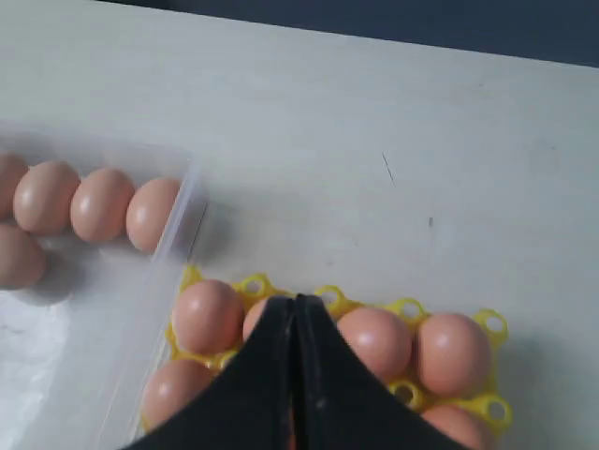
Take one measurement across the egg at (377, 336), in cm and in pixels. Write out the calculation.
True size ≈ 3.9 cm
Edge pixels: (353, 310), (405, 366)
Size in the image = sqrt((405 - 353)^2 + (366 - 310)^2) = 76 px
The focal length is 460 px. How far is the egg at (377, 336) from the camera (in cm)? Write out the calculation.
Depth = focal length * true size / size in the image = 460 * 3.9 / 76 = 23.6 cm
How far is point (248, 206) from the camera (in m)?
0.36
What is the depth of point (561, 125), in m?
0.38
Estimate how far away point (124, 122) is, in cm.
41.3
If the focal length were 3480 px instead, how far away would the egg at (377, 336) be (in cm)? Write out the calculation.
Depth = focal length * true size / size in the image = 3480 * 3.9 / 76 = 178.6 cm
